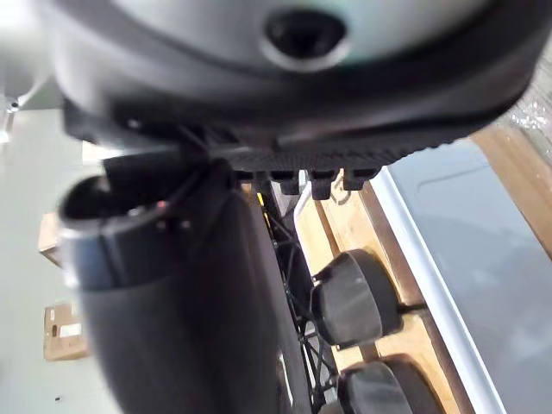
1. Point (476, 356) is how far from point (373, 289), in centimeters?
~13.7 centimeters
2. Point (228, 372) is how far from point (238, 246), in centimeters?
~2.9 centimeters
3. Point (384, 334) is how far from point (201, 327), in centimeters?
~40.4 centimeters
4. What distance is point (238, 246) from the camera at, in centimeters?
It's 6.0 centimeters away.
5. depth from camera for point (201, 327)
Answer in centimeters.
Close to 5.4 centimeters.
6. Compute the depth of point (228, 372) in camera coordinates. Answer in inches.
Somewhere near 2.4 inches.
